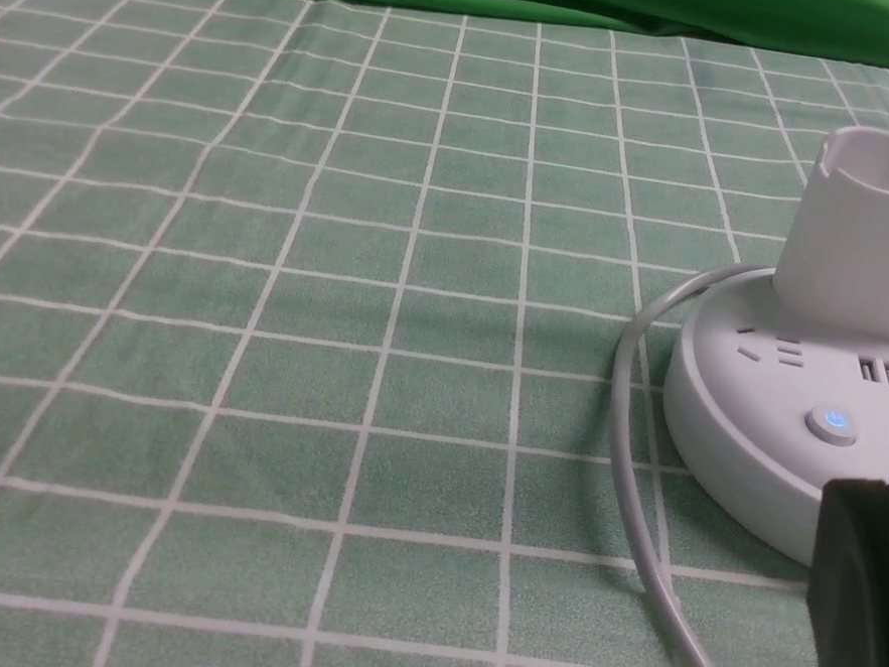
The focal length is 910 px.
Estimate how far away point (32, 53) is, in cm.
46.7
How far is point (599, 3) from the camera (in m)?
0.613
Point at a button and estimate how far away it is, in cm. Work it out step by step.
Location: (831, 423)
Edges: (807, 416), (855, 432)
Span in the image = sqrt((855 - 807)^2 + (432 - 416)^2) = 51 px
Real span: about 1.5 cm
Depth = focal length * real span / span in the image = 910 * 1.5 / 51 = 26.8 cm
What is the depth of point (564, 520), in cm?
28.0
